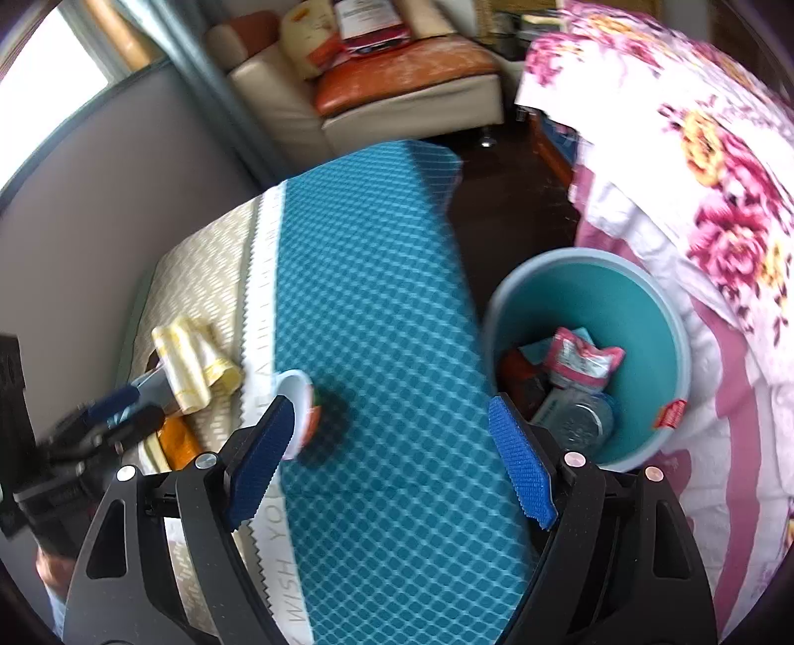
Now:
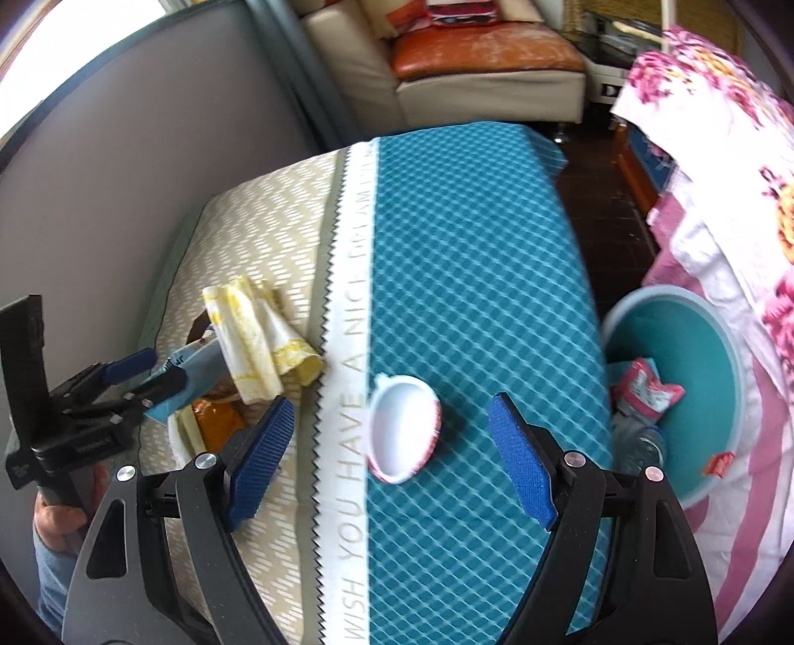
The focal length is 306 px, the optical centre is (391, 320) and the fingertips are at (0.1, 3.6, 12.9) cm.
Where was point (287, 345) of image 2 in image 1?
[213, 362]
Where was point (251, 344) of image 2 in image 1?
[188, 367]
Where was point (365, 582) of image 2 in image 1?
[293, 561]
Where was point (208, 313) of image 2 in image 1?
[157, 348]
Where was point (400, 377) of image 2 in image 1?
[286, 372]
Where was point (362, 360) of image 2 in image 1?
[269, 367]
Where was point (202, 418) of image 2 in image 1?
[161, 434]
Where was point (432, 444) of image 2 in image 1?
[316, 424]
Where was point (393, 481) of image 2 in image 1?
[293, 462]
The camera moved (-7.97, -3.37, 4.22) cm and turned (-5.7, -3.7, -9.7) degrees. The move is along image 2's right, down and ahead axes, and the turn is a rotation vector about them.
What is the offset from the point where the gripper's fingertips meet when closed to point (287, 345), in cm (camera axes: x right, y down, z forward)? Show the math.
In image 1: (213, 362)
Lens distortion: too large to triangulate
Depth ≈ 23.9 cm
Right of the camera ≈ -8.5 cm
Down from the camera ≈ 2.0 cm
From the fingertips = (right, down, depth) - fingertips = (-8.5, 2.0, 23.9) - (0.1, 3.6, 12.9) = (-8.6, -1.6, 11.0) cm
If I closed now, would that point be between the fingertips? no
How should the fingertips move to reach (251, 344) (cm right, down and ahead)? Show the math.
In image 1: (188, 367)
Lens distortion: noticeable, but triangulation still works here
Corrected for the turn = (188, 367) rotated by (5.7, 3.7, 9.7) degrees = (214, 304)
Parallax in y = 304 - 344 = -40 px
Pixels from centre = 304 - 320 = -16 px
Depth = (focal length × move down - pixels from centre × move ahead) / parallax = (306 × (-3.37) - (-16) × 4.22) / (-40) = (-1031.22 - (-67.52)) / (-40) = -963.7 / (-40) = 24.1 cm
Right of the camera ≈ -12.0 cm
Down from the camera ≈ 2.1 cm
From the fingertips = (right, down, depth) - fingertips = (-12.0, 2.1, 24.1) - (0.1, 3.6, 12.9) = (-12.1, -1.5, 11.2) cm
If I closed now, would that point be between the fingertips? no
